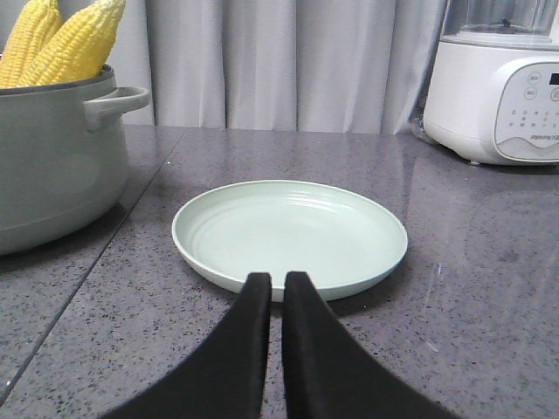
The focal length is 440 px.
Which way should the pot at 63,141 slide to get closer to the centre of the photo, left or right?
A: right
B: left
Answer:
A
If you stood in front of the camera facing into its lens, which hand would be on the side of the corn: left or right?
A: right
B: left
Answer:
A
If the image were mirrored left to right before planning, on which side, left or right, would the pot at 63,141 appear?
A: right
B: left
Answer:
A
